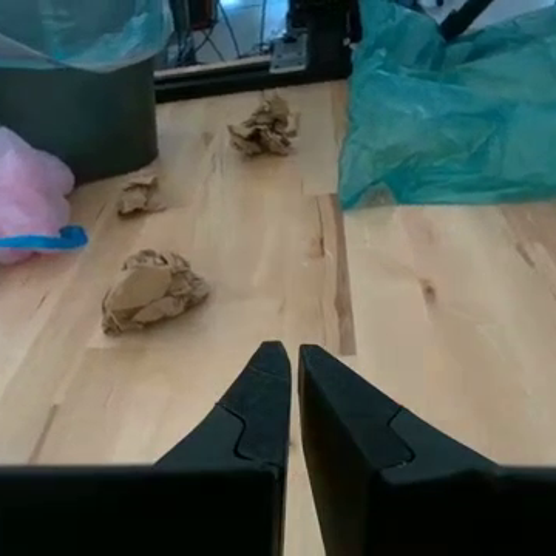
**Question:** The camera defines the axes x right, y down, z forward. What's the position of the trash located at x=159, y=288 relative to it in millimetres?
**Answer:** (-60, 3, 318)

